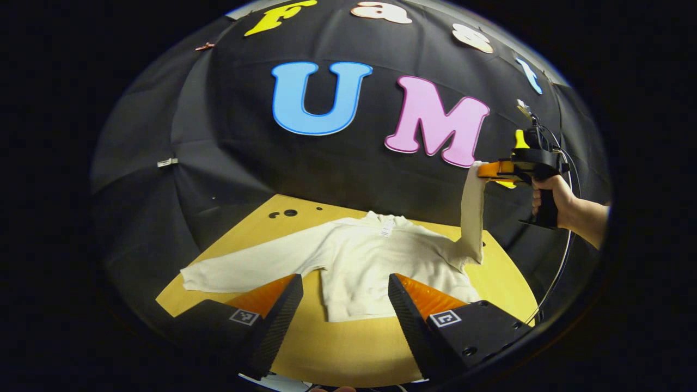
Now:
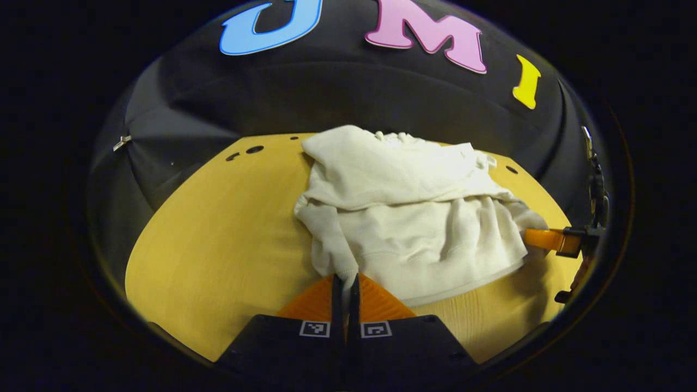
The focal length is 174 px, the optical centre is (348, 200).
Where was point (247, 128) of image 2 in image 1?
[283, 189]
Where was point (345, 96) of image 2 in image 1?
[362, 185]
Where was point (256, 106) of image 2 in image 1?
[296, 177]
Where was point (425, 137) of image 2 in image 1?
[415, 217]
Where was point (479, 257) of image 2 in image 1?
hidden
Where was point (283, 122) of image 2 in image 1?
[313, 192]
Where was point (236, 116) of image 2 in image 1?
[277, 178]
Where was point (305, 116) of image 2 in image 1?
[330, 193]
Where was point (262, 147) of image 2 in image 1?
[296, 212]
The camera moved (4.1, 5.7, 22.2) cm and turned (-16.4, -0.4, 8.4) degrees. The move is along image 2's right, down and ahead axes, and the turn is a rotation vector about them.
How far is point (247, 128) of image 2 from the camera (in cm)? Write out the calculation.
Same point in image 1: (283, 189)
Lens distortion: too large to triangulate
Depth by eye ≈ 47.1 cm
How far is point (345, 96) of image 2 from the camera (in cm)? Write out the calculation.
Same point in image 1: (362, 185)
Lens distortion: too large to triangulate
Depth by eye ≈ 37.9 cm
